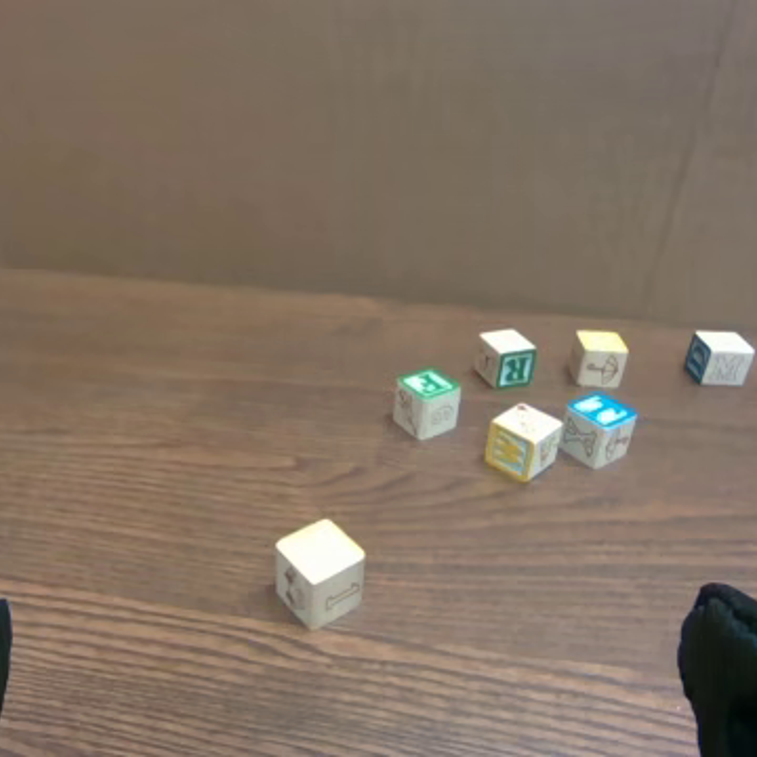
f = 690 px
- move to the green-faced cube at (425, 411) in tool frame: Right: 2.6 in, then down: 5.0 in, then forward: 11.6 in.
